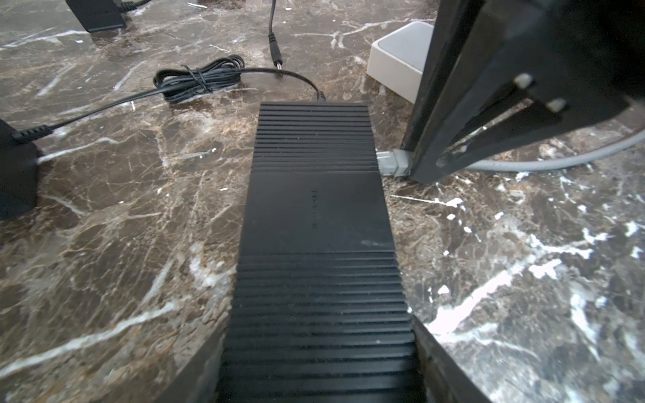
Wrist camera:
> which is further from the gripper's fingertips, the white box @ [397, 59] or the grey plug @ [392, 162]? give the object's name. Return JSON.
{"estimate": "white box"}
> Image-space vertical direction needed to move the black ribbed switch @ [314, 216] onto the white box @ [397, 59]: up or down? Return JSON.
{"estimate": "up"}
> To get to the black ribbed switch @ [314, 216], which way along the depth axis does the white box @ [397, 59] move, closer to the camera or farther from it? Return JSON.
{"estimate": "closer"}
